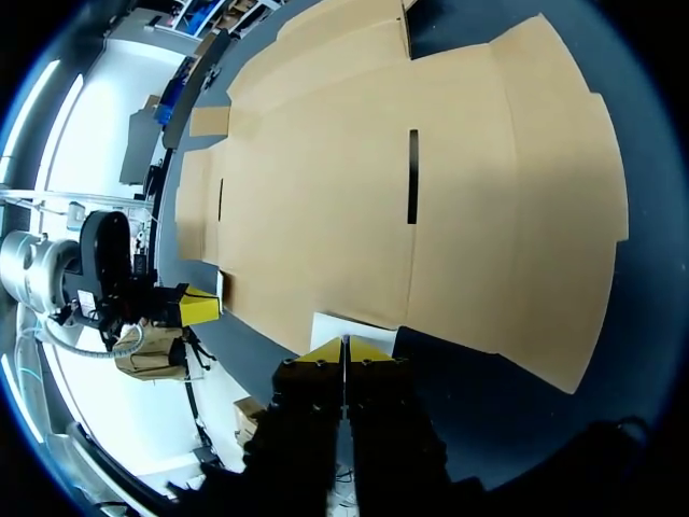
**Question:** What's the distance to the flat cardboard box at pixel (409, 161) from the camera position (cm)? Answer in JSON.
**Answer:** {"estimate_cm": 9.7}

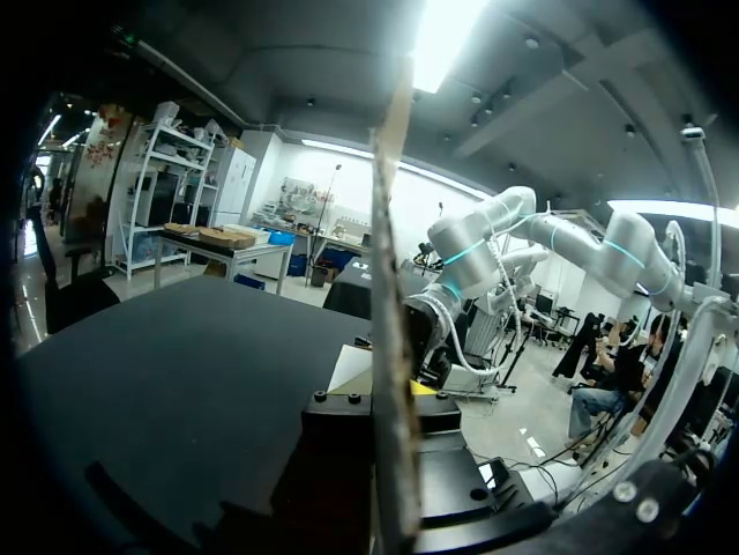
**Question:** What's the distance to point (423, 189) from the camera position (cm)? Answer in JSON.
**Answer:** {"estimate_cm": 455.9}

